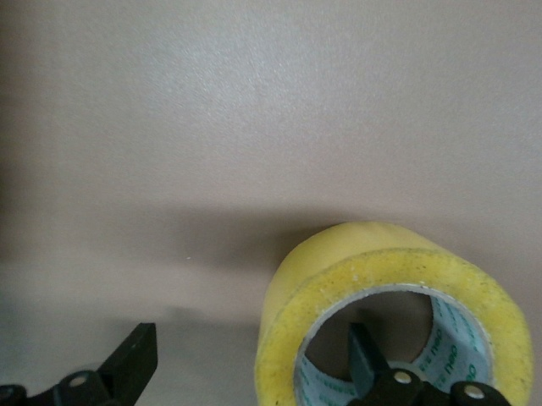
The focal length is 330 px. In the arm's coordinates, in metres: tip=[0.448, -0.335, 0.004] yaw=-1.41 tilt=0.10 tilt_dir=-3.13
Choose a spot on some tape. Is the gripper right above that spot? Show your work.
Tape: at (352, 261)
Where the gripper would land: (254, 321)
Offset right in the picture ≈ 0.039 m
Offset up in the picture ≈ 0.049 m
Picture right, in the arm's axes = (cos(yaw), sin(yaw)) = (cos(-1.41), sin(-1.41)) = (0.160, -0.987)
Picture up, in the arm's axes = (-sin(yaw), cos(yaw)) = (0.987, 0.160)
Move = offset right · picture right + offset up · picture up = 0.039 · (0.160, -0.987) + 0.049 · (0.987, 0.160) = (0.055, -0.031) m
New position = tip + move = (0.448, -0.335) + (0.055, -0.031) = (0.503, -0.366) m
Distance to move = √(0.055² + (-0.031)²) = 0.063 m
Lined up (within 0.02 m)? 0.063 ≥ 0.02, so no
